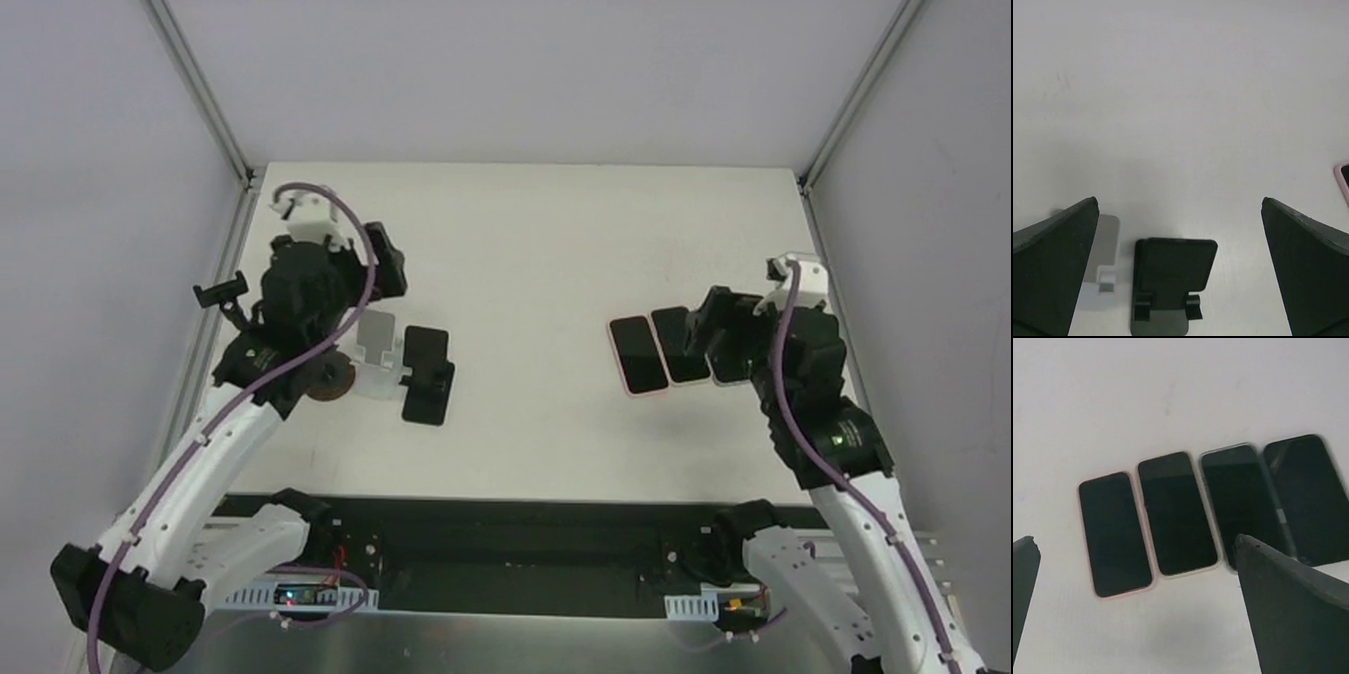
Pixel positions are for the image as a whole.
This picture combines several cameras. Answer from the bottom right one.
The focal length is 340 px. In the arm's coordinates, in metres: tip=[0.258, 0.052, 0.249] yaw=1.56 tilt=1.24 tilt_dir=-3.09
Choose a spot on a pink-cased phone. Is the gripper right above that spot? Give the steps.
Pink-cased phone: at (1113, 533)
Where the gripper would land: (1174, 594)
Gap right in the image ≈ -0.069 m
Gap up in the image ≈ 0.070 m
Image right, in the arm's axes = (cos(yaw), sin(yaw)) = (cos(1.56), sin(1.56)) = (0.011, 1.000)
Image up, in the arm's axes = (-sin(yaw), cos(yaw)) = (-1.000, 0.011)
Move = gap right × image right + gap up × image up = -0.069 × (0.011, 1.000) + 0.070 × (-1.000, 0.011) = (-0.071, -0.068) m
New position = tip + move = (0.258, 0.052) + (-0.071, -0.068) = (0.187, -0.016) m
Length of the move = √((-0.071)² + (-0.068)²) = 0.098 m
Lined up (within 0.02 m)? 0.098 ≥ 0.02, so no
